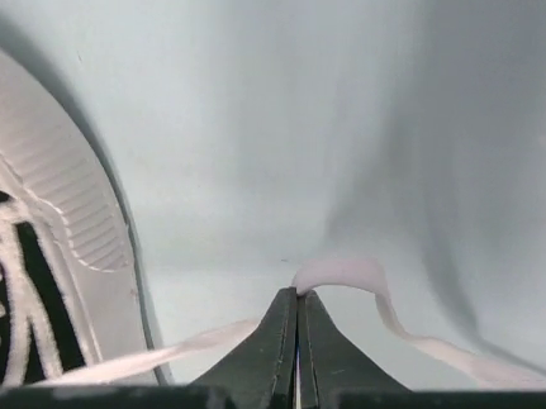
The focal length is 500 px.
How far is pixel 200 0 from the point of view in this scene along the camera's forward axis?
147 mm

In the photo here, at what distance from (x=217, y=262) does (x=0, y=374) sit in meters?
0.093

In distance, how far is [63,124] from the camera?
0.592ft

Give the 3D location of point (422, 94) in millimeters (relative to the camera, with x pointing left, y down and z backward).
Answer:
(-40, -29, -131)

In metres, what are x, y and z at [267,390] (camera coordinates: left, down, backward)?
(0.001, 0.028, -0.072)

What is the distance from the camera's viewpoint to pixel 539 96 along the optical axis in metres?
0.119

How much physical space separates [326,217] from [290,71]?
0.048 meters

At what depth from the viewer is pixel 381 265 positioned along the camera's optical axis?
6.45 inches

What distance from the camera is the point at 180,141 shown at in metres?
0.175

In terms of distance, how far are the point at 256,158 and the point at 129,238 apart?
74 millimetres

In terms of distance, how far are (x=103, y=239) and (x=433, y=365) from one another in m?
0.134

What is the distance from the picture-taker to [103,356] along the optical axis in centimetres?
20.8

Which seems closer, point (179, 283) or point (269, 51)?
point (269, 51)

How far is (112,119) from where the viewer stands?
184 mm

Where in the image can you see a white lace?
(337, 274)

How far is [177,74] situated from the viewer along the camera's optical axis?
0.533 feet

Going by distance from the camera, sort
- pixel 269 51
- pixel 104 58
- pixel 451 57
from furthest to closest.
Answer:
pixel 104 58 → pixel 269 51 → pixel 451 57
